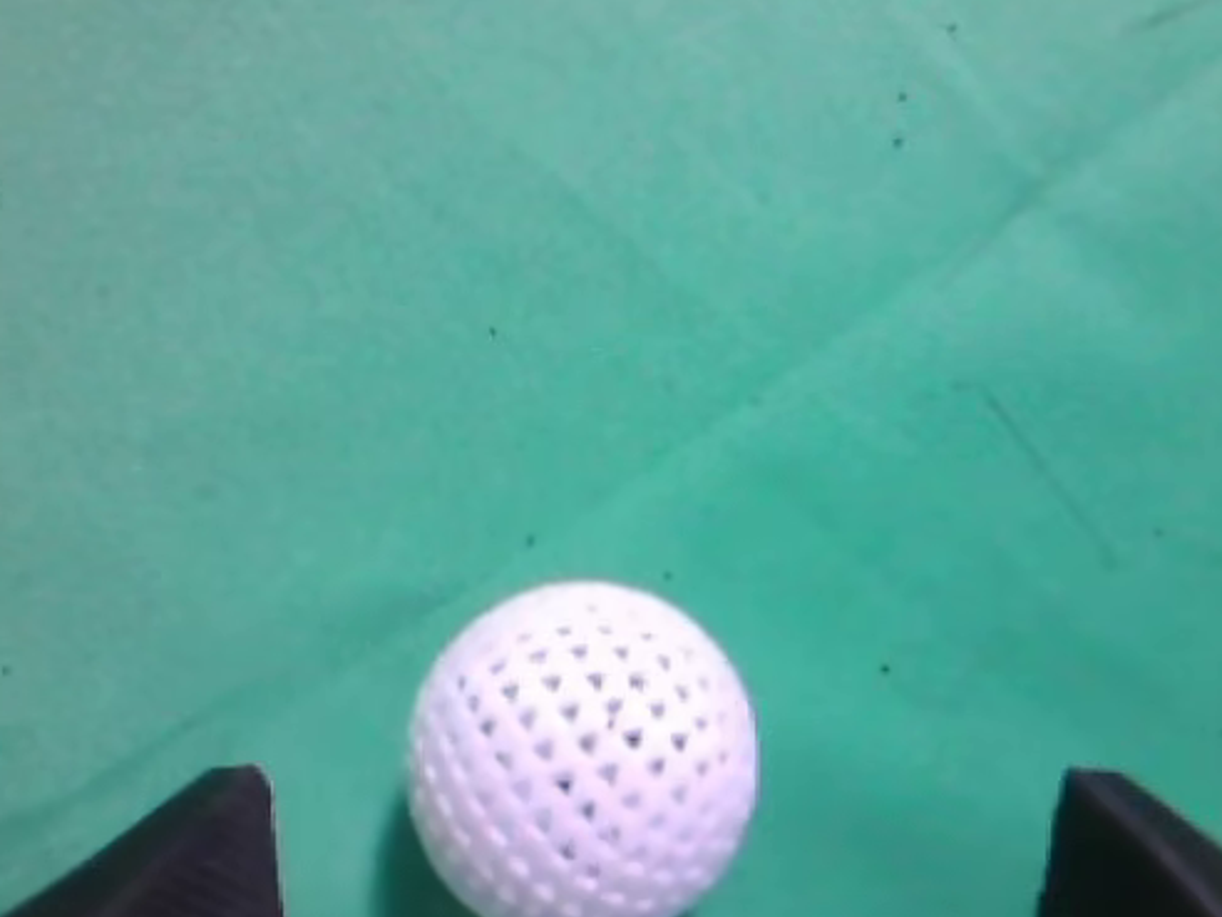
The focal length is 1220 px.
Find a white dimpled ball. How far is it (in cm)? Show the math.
Pixel: (584, 736)
Opposite edges: (413, 765), (756, 765)
Size in the image = 756 - 413 = 343 px
Real size: about 3.7 cm
Distance from the camera = focal length * real size / size in the image = 1220 * 3.7 / 343 = 13.2 cm
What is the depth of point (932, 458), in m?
0.17
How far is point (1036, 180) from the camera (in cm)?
16.9
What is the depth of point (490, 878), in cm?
12.4
